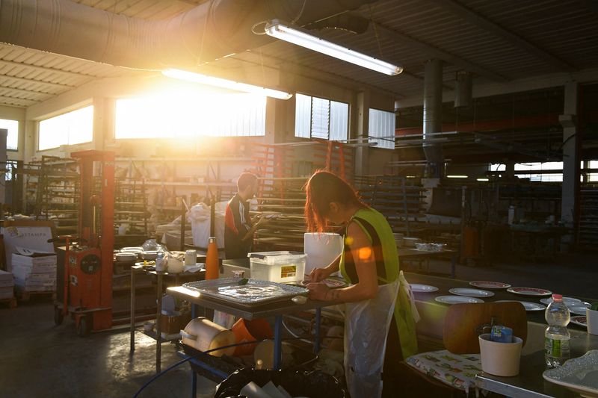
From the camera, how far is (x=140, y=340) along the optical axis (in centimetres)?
484

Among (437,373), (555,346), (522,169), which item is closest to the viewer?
(555,346)

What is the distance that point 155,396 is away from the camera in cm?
348

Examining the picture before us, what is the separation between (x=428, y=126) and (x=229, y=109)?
516 centimetres

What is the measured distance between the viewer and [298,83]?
39.9ft

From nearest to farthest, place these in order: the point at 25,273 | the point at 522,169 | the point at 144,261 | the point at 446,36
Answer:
the point at 144,261, the point at 25,273, the point at 446,36, the point at 522,169

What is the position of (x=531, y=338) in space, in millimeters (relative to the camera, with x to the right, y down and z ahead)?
(1257, 755, 2500)

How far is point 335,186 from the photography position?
8.16 feet

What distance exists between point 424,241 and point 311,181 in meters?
6.83

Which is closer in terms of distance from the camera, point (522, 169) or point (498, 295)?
point (498, 295)

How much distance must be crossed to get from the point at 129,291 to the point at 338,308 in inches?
192

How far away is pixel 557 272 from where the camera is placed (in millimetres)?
9578

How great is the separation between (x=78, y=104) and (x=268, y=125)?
24.6 feet

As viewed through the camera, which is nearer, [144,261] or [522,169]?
[144,261]

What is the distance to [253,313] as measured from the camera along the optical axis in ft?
6.77

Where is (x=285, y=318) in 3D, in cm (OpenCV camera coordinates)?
(-13, 118, 457)

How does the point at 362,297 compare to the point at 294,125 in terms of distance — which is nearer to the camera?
the point at 362,297

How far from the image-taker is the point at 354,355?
98.3 inches

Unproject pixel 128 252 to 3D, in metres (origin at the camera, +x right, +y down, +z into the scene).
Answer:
(-1.94, 0.61, 5.29)

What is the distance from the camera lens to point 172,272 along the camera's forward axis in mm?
3846

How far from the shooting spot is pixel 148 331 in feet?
14.8

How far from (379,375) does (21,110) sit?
67.4 feet

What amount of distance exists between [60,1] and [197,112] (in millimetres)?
7001
